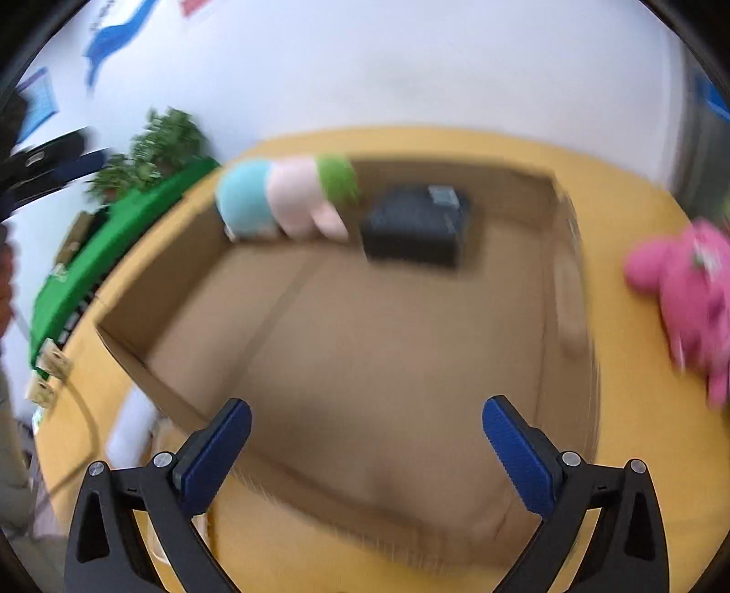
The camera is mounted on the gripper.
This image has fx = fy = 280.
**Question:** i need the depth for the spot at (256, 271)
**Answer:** 0.307 m.

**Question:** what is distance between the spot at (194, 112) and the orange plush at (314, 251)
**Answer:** Not visible.

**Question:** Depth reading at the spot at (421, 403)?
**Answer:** 0.187 m.

